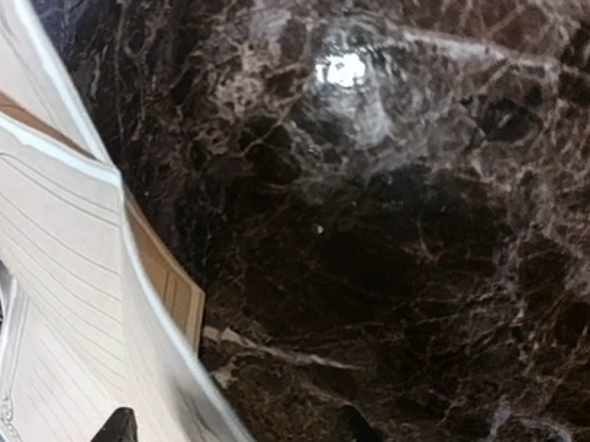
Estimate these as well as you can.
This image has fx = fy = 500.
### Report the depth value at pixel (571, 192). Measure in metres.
0.076

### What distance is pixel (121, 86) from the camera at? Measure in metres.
0.149

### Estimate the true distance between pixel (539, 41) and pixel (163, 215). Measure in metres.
0.113

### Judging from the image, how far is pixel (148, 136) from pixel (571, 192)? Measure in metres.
0.116

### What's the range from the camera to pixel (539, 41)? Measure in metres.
0.074

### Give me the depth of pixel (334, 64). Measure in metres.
0.100

